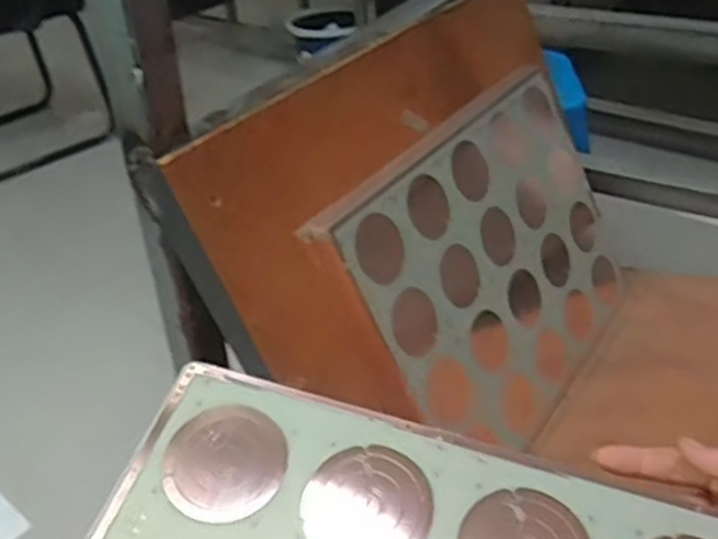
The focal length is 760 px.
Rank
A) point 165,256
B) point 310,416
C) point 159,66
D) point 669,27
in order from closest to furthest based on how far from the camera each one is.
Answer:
point 310,416 → point 159,66 → point 165,256 → point 669,27

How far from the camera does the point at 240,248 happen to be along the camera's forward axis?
23.93 inches

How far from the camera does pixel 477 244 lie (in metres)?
0.784

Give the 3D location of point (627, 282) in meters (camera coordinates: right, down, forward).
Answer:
(0.351, 0.017, 0.989)

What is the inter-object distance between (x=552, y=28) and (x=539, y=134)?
0.539ft

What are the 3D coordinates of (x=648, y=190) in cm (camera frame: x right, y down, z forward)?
(38.4, -10.5, 100.0)

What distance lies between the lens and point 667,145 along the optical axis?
183.5 centimetres

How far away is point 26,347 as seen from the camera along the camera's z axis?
7.122 feet

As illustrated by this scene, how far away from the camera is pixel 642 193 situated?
3.314 feet

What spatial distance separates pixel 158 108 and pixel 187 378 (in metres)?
0.229

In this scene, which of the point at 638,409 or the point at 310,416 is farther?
the point at 638,409

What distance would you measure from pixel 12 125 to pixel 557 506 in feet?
7.186

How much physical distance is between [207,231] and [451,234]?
264 mm

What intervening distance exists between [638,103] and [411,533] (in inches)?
62.50

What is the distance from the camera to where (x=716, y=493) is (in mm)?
405

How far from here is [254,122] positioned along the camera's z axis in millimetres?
622

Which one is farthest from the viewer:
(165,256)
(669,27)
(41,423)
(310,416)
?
(41,423)

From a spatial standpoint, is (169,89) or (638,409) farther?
(638,409)

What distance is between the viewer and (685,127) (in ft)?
5.702

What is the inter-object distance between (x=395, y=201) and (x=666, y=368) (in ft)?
1.342

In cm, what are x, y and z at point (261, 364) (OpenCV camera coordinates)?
(-8.0, 7.7, 62.6)

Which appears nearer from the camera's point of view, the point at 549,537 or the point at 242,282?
the point at 549,537

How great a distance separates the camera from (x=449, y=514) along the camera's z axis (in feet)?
1.244
